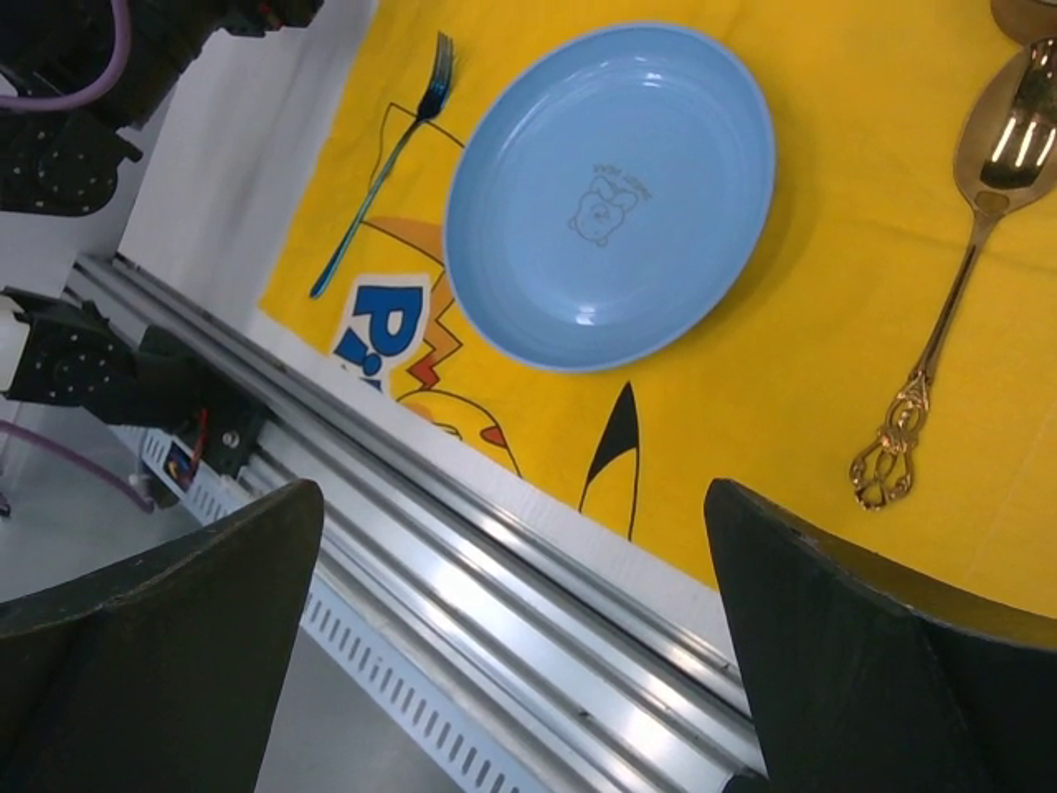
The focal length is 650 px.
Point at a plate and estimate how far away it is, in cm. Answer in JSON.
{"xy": [615, 182], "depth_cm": 37.3}
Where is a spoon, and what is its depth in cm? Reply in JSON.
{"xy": [1003, 164], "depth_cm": 26.4}
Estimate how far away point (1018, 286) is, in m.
0.27
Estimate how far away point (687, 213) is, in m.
0.35
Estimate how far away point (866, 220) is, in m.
0.30
